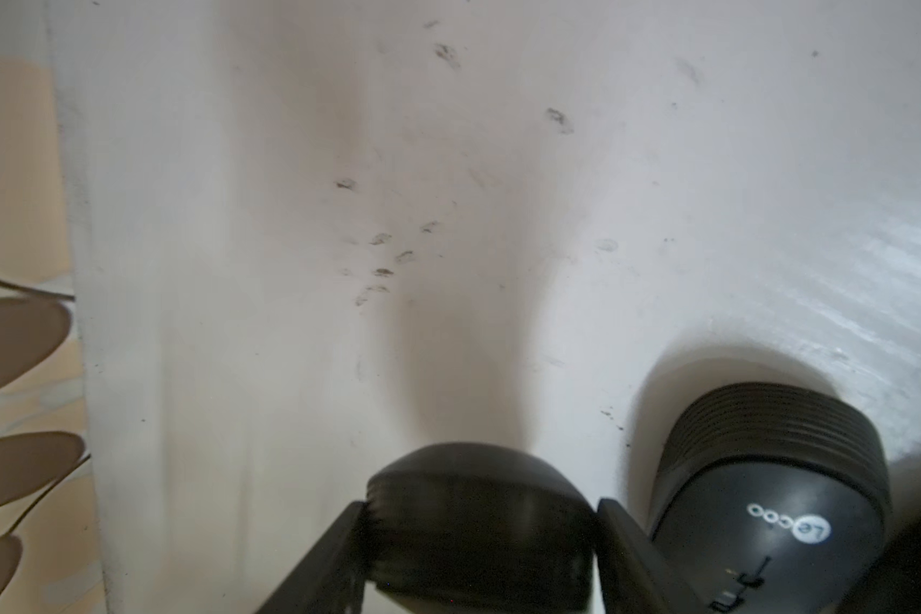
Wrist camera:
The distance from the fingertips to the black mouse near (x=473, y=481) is 25 mm.
